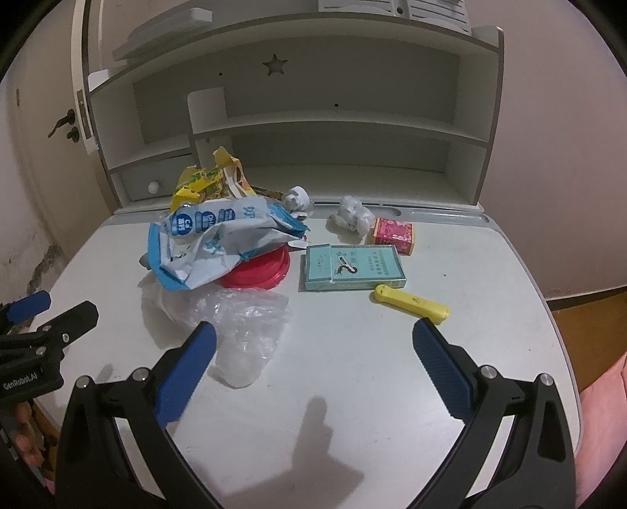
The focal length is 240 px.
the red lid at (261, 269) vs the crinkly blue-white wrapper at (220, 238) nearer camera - The crinkly blue-white wrapper
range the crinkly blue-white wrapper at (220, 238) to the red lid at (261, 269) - 2.4 inches
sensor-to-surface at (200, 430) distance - 5.2 inches
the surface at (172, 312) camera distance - 6.9 inches
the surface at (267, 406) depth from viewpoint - 5.9 inches
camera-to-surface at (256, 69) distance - 13.7 inches
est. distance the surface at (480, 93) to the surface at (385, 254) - 13.3 inches
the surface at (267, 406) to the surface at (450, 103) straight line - 22.0 inches
